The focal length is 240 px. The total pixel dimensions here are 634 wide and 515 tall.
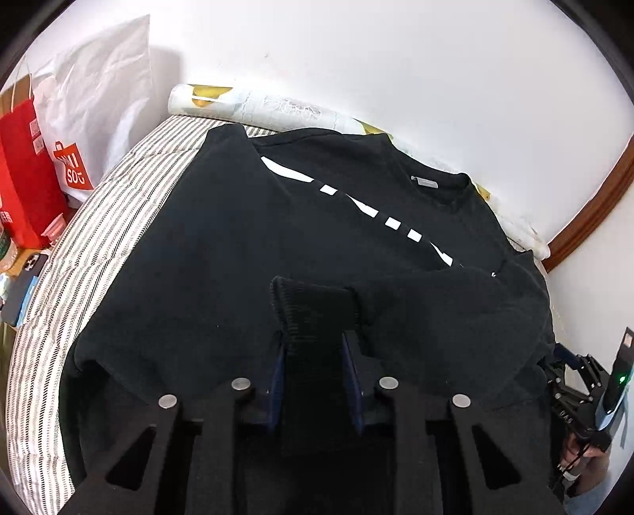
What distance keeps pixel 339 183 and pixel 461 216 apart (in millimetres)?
196

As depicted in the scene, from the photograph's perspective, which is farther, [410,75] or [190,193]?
[410,75]

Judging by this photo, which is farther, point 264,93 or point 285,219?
point 264,93

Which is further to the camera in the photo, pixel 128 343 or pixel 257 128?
pixel 257 128

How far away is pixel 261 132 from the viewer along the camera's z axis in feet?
0.878

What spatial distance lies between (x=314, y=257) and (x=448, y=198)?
9.78 inches

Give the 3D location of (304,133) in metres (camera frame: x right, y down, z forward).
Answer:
(-0.008, -0.158, 0.245)

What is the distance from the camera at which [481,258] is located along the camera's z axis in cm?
27.0

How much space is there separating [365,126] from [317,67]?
0.112m

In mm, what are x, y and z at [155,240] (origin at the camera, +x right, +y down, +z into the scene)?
(-96, -20, 125)

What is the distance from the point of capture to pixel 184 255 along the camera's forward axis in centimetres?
12.7

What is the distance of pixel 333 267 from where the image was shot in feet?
0.559

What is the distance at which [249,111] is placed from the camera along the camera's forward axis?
0.250m

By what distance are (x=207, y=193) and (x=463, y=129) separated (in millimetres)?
399

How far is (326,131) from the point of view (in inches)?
9.83

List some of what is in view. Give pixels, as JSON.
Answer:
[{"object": "ribbed cuff", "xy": [315, 309]}, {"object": "striped bed cover", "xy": [79, 246]}, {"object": "black sweatshirt", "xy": [238, 238]}]

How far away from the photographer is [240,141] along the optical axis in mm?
182

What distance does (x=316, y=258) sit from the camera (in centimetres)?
16.7
